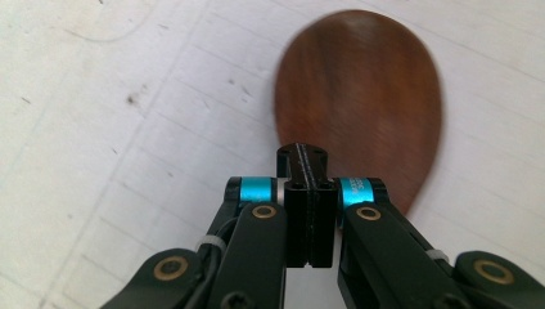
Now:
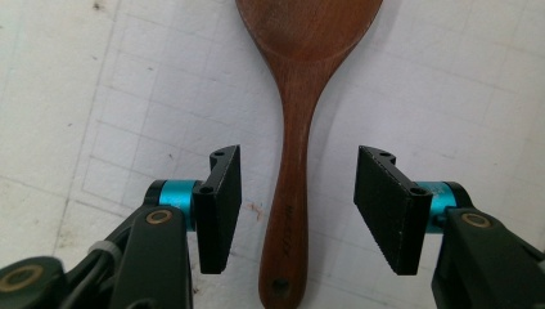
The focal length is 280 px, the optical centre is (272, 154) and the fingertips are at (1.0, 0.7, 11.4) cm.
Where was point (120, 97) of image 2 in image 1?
[132, 198]
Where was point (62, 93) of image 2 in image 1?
[71, 180]
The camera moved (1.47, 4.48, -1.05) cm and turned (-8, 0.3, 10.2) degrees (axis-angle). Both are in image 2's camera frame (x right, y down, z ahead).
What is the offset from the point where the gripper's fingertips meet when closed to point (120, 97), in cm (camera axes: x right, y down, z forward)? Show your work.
In image 1: (132, 198)
Lens distortion: small
Without the rotation = (132, 198) rotated by (8, -0.3, -10.2) degrees = (139, 183)
Disparity in y = 183 − 97 = 86 px
Pixels from centre = 183 − 154 = 29 px
Depth = (focal length × move down − pixels from centre × move ahead) / disparity = (280 × 4.48 − 29 × (-1.05)) / 86 = (1254.4 − (-30.45)) / 86 = 1284.85 / 86 = 14.9 cm
Right of the camera = (x − centre x) × depth / focal length = (120 − 272) × 14.9 / 280 = -8.1 cm
Down from the camera = (y − centre y) × depth / focal length = (97 − 154) × 14.9 / 280 = -3.0 cm
Offset = (right, down, depth) − fingertips = (-8.1, -3.0, 14.9) − (1.0, 0.7, 11.4) = (-9.1, -3.7, 3.5) cm
Between the fingers? no
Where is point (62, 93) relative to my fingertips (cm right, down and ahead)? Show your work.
In image 1: (71, 180)
Lens distortion: small
Without the rotation = (71, 180) rotated by (8, -0.3, -10.2) degrees = (75, 176)
Disparity in y = 176 − 93 = 83 px
Pixels from centre = 176 − 154 = 22 px
Depth = (focal length × move down − pixels from centre × move ahead) / disparity = (280 × 4.48 − 22 × (-1.05)) / 83 = (1254.4 − (-23.1)) / 83 = 1277.5 / 83 = 15.4 cm
Right of the camera = (x − centre x) × depth / focal length = (62 − 272) × 15.4 / 280 = -11.6 cm
Down from the camera = (y − centre y) × depth / focal length = (93 − 154) × 15.4 / 280 = -3.4 cm
Offset = (right, down, depth) − fingertips = (-11.6, -3.4, 15.4) − (1.0, 0.7, 11.4) = (-12.6, -4.1, 4.0) cm
Between the fingers? no
